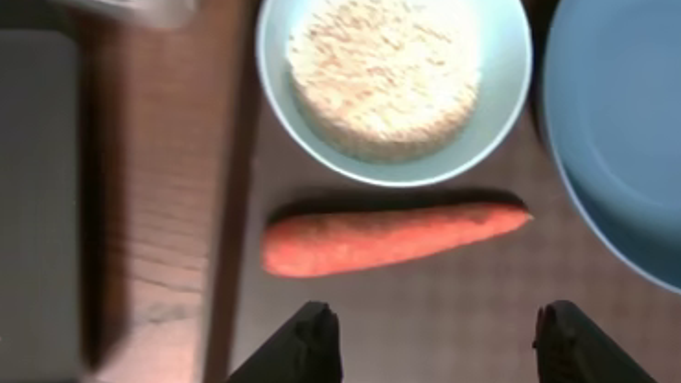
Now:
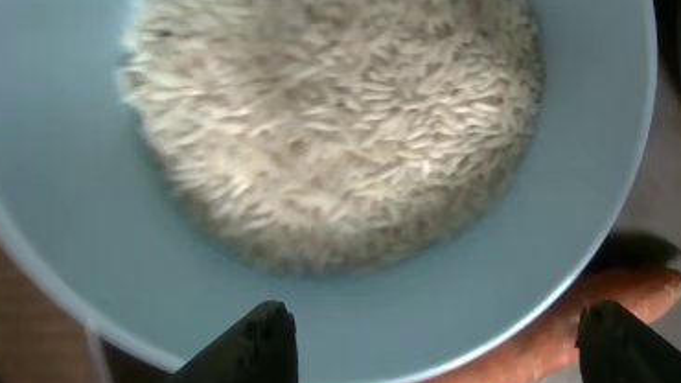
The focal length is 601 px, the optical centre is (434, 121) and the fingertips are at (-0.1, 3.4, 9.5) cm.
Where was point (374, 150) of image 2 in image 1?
[401, 104]
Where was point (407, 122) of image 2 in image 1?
[417, 96]
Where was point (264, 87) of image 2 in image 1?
[358, 63]
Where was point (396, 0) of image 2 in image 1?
[422, 45]
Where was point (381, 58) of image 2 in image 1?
[411, 66]
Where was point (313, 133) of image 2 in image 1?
[377, 88]
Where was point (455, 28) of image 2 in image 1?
[445, 63]
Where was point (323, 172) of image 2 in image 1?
[377, 107]
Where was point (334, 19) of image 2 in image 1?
[394, 45]
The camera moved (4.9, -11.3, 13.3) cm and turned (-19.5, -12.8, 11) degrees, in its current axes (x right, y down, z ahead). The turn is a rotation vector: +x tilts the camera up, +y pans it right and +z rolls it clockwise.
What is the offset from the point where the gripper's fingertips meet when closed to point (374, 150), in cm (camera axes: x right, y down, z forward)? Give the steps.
Same point in image 1: (401, 104)
Lens distortion: small
With the camera's turn undone = (401, 104) rotated by (19.5, 12.8, -11) degrees = (515, -119)
Parallax in y = -119 - 150 = -269 px
Pixels from centre = -119 - 121 = -240 px
Depth = (focal length * move down - pixels from centre * move ahead) / parallax = (601 * (-11.3) - (-240) * 13.3) / (-269) = (-6791.3 - (-3192)) / (-269) = -3599.3 / (-269) = 13.4 cm
Right of the camera = (x - centre x) * depth / focal length = (374 - 434) * 13.4 / 601 = -1.3 cm
Down from the camera = (y - centre y) * depth / focal length = (150 - 121) * 13.4 / 601 = 0.6 cm
Offset = (right, down, depth) - fingertips = (-1.3, 0.6, 13.4) - (-0.1, 3.4, 9.5) = (-1.2, -2.8, 3.9) cm
If I closed now, would that point be between the fingertips? no
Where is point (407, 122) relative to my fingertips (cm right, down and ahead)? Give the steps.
Same point in image 1: (417, 96)
Lens distortion: small
With the camera's turn undone = (417, 96) rotated by (19.5, 12.8, -11) degrees = (531, -132)
Parallax in y = -132 - 122 = -254 px
Pixels from centre = -132 - 121 = -253 px
Depth = (focal length * move down - pixels from centre * move ahead) / parallax = (601 * (-11.3) - (-253) * 13.3) / (-254) = (-6791.3 - (-3364.9)) / (-254) = -3426.4 / (-254) = 13.5 cm
Right of the camera = (x - centre x) * depth / focal length = (407 - 434) * 13.5 / 601 = -0.6 cm
Down from the camera = (y - centre y) * depth / focal length = (122 - 121) * 13.5 / 601 = 0.0 cm
Offset = (right, down, depth) - fingertips = (-0.6, 0.0, 13.5) - (-0.1, 3.4, 9.5) = (-0.5, -3.4, 4.0) cm
If I closed now, would that point be between the fingertips? no
